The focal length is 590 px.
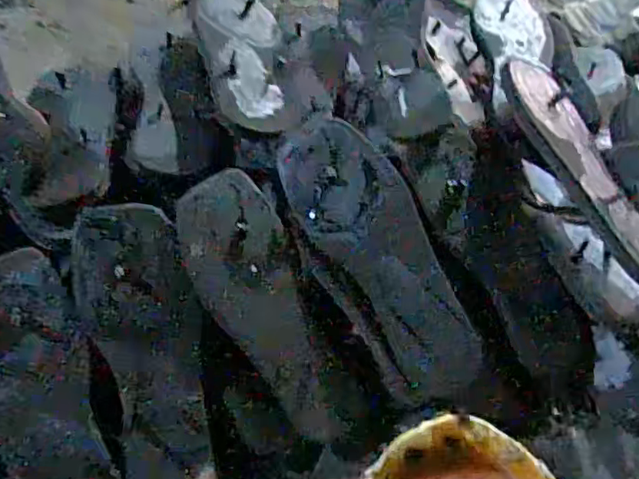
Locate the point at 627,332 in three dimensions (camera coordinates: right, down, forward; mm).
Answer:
(267, 81, 501)

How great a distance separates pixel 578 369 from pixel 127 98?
0.495 metres

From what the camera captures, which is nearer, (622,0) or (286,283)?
(286,283)

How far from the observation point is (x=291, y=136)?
0.516 metres

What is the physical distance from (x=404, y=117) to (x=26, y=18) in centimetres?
64.1

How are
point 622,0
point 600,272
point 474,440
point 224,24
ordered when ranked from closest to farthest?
point 474,440 < point 600,272 < point 224,24 < point 622,0

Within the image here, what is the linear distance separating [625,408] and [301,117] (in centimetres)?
38.3

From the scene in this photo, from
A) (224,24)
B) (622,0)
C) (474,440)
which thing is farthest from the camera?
(622,0)

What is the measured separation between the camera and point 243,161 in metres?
0.514

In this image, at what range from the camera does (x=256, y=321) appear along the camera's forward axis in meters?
0.506

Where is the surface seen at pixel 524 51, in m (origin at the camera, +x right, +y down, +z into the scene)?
(0.223, -0.205, 0.632)

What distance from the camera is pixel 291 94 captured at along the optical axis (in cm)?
55.5

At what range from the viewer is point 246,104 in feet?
1.717

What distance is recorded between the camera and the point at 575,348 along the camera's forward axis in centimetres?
52.4

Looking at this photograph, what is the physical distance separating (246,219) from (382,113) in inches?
6.19

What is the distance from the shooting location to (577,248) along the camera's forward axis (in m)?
0.502

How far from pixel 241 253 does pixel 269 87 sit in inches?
6.28

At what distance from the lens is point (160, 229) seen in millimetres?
496

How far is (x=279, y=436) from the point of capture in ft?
1.629

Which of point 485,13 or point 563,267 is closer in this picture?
point 563,267

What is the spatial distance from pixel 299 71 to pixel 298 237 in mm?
179

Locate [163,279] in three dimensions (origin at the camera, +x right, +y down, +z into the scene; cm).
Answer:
(-12.8, 3.2, 49.4)

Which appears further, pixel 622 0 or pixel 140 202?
pixel 622 0
